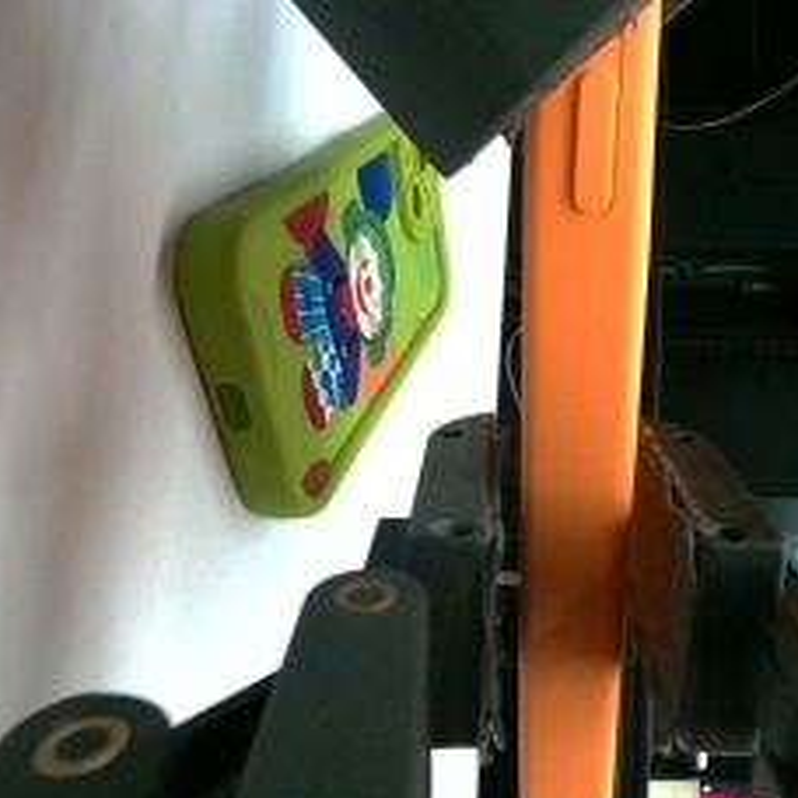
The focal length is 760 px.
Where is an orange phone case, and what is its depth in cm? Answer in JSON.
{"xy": [593, 127], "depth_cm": 6.9}
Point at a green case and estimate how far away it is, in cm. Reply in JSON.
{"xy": [313, 267], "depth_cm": 18.7}
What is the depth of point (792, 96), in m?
1.381
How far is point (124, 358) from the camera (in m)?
0.138
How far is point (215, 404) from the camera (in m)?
0.163
